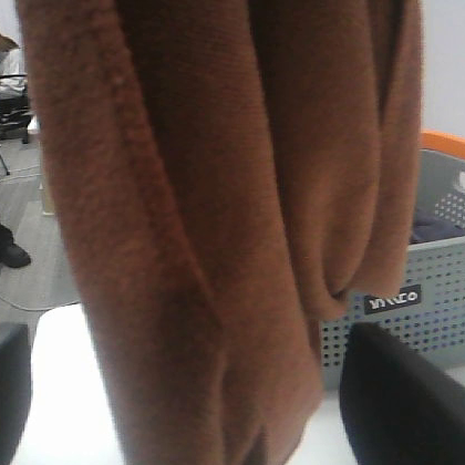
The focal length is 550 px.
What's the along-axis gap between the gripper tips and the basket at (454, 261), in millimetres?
about 337mm

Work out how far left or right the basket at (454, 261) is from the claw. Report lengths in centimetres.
right 24.0cm

